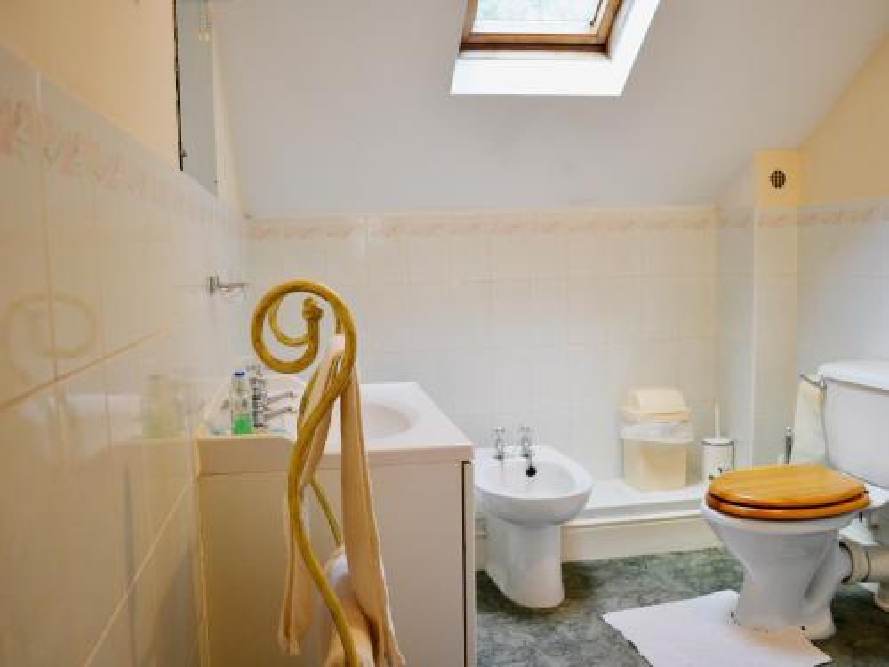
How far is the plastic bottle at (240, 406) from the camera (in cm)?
165.6
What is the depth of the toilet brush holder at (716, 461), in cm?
321.1
